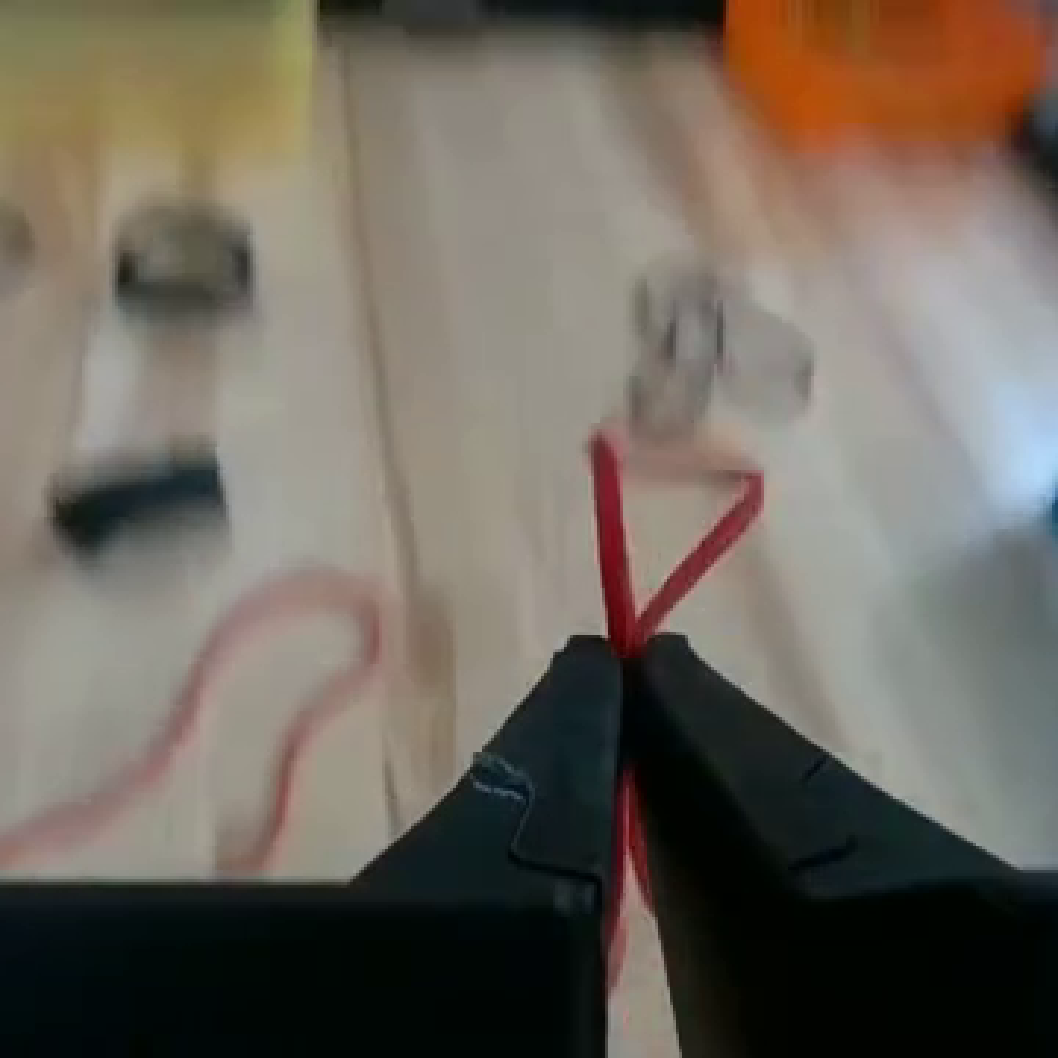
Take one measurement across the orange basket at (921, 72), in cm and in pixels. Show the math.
Actual span: about 15.5 cm
Opposite edges: (730, 73), (1047, 73)
Span in the image = 1047 - 730 = 317 px
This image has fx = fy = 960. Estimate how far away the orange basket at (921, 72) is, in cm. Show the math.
Distance from the camera = focal length * actual span / span in the image = 960 * 15.5 / 317 = 46.9 cm
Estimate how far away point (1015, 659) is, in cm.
30.8
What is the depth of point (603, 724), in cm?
8.2
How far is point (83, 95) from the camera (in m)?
0.37
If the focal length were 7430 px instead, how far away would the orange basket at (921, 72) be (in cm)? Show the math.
Distance from the camera = focal length * actual span / span in the image = 7430 * 15.5 / 317 = 363.3 cm
